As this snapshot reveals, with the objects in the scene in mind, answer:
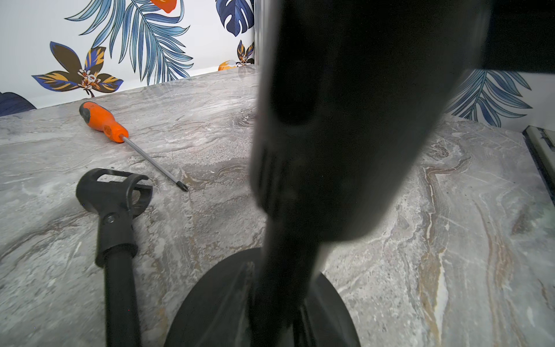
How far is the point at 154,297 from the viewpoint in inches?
5.28

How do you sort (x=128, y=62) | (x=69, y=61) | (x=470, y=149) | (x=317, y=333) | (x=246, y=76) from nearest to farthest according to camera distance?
(x=317, y=333) < (x=470, y=149) < (x=69, y=61) < (x=128, y=62) < (x=246, y=76)

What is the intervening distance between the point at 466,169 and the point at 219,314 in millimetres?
354

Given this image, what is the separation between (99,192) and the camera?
16.5 centimetres

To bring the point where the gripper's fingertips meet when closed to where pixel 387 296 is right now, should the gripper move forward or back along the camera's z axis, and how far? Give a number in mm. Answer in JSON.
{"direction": "forward", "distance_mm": 48}

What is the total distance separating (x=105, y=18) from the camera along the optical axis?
37.9 centimetres

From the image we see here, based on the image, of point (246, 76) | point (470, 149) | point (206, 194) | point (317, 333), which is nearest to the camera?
point (317, 333)

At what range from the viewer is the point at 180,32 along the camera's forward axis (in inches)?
19.01

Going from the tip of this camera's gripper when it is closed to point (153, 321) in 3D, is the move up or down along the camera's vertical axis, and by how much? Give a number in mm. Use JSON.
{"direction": "down", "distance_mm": 44}

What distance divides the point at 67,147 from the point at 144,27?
1.021 feet

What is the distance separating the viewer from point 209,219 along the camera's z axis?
0.186 m

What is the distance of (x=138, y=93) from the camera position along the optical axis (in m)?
0.416

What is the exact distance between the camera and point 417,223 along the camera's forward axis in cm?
19.4

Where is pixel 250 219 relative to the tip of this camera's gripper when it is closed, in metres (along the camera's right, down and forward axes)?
(-0.023, -0.001, 0.093)

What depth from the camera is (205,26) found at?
0.521m

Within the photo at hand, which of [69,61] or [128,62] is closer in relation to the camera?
[69,61]

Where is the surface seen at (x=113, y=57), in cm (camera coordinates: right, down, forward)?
(-34.1, -21.2, 41.3)

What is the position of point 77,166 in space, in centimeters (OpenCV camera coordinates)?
(-23.5, 0.4, 23.2)

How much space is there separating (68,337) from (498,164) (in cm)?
49.0

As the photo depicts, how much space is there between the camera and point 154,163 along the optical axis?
233 mm

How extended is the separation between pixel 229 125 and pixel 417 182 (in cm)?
28.1

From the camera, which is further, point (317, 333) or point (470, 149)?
point (470, 149)

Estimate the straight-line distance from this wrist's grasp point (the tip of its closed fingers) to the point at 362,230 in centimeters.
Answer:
6.0

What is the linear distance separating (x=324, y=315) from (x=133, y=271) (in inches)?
5.98

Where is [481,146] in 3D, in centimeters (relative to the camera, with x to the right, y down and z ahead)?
(34.1, -2.6, 31.8)

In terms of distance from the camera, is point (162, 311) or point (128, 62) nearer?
point (162, 311)

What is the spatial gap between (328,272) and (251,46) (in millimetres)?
680
